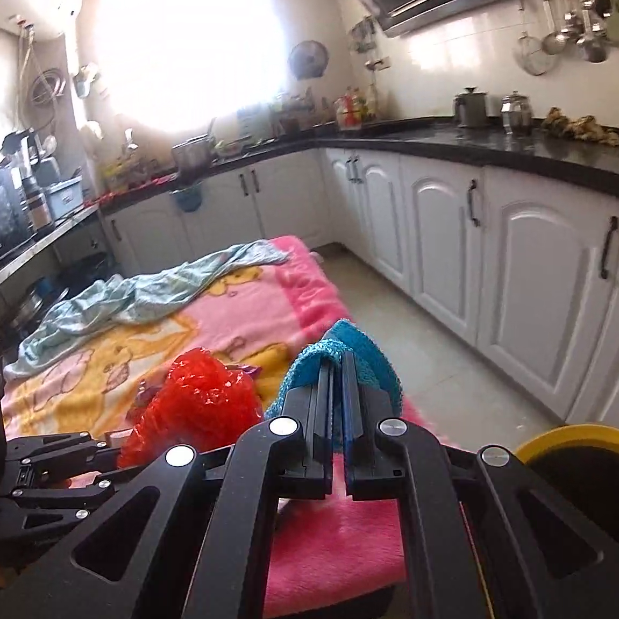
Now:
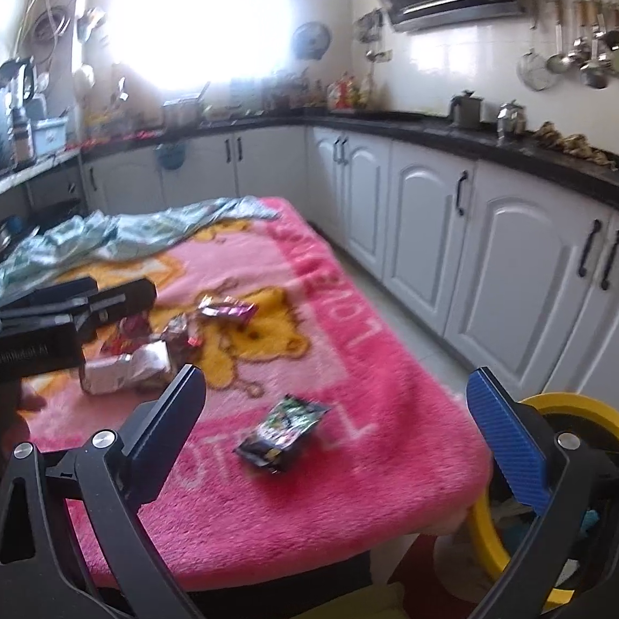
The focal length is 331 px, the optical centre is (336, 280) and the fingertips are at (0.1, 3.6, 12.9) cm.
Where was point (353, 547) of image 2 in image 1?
[333, 597]
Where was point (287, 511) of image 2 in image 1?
[277, 565]
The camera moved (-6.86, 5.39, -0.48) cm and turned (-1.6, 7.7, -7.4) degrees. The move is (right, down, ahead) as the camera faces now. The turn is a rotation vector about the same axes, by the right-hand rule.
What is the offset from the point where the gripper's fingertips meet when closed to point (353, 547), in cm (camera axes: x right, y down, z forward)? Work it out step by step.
In image 1: (333, 597)
Lens distortion: too large to triangulate
Depth by eye ≈ 17.8 cm
Right of the camera ≈ 1.2 cm
Down from the camera ≈ 19.1 cm
Offset = (right, down, depth) − fingertips = (1.2, 19.1, 17.8) − (0.1, 3.6, 12.9) = (1.1, 15.5, 4.9) cm
Between the fingers? no
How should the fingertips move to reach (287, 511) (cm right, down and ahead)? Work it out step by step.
In image 1: (277, 565)
Lens distortion: too large to triangulate
Depth by eye ≈ 19.8 cm
Right of the camera ≈ -3.6 cm
Down from the camera ≈ 17.0 cm
Offset = (right, down, depth) − fingertips = (-3.6, 17.0, 19.8) − (0.1, 3.6, 12.9) = (-3.7, 13.4, 6.9) cm
Between the fingers? no
